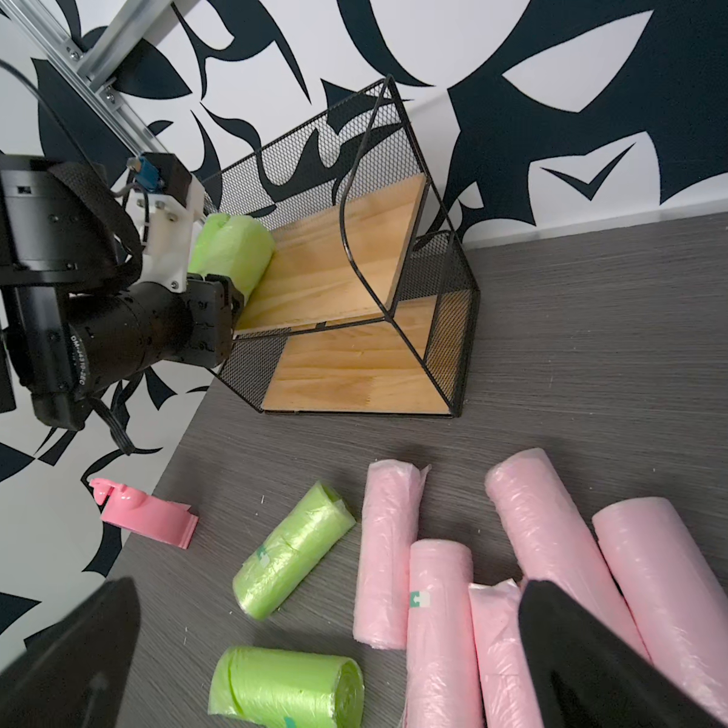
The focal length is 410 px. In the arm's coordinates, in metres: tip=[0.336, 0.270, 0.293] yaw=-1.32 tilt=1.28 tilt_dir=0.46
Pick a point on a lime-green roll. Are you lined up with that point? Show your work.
Lime-green roll: pixel (318, 522)
Spot straight below the gripper: (577, 715)
Error right in the image ≈ -0.175 m
Error up in the image ≈ 0.141 m
Image right, in the arm's axes = (cos(yaw), sin(yaw)) = (cos(-1.32), sin(-1.32)) = (0.248, -0.969)
Image up, in the arm's axes = (-sin(yaw), cos(yaw)) = (0.969, 0.248)
Move = error right × image right + error up × image up = -0.175 × (0.248, -0.969) + 0.141 × (0.969, 0.248) = (0.093, 0.205) m
Goal = tip + move = (0.336, 0.270) + (0.093, 0.205) = (0.429, 0.475) m
Distance to move = √(0.093² + 0.205²) = 0.225 m
Lined up (within 0.02 m)? 0.225 ≥ 0.02, so no
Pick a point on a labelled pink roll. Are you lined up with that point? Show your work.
Labelled pink roll: pixel (703, 650)
Spot straight below the gripper: (577, 715)
Error right in the image ≈ 0.077 m
Error up in the image ≈ 0.019 m
Image right, in the arm's axes = (cos(yaw), sin(yaw)) = (cos(-1.32), sin(-1.32)) = (0.248, -0.969)
Image up, in the arm's axes = (-sin(yaw), cos(yaw)) = (0.969, 0.248)
Move = error right × image right + error up × image up = 0.077 × (0.248, -0.969) + 0.019 × (0.969, 0.248) = (0.038, -0.070) m
Goal = tip + move = (0.336, 0.270) + (0.038, -0.070) = (0.374, 0.200) m
Distance to move = √(0.038² + (-0.070)²) = 0.080 m
Lined up (within 0.02 m)? 0.080 ≥ 0.02, so no
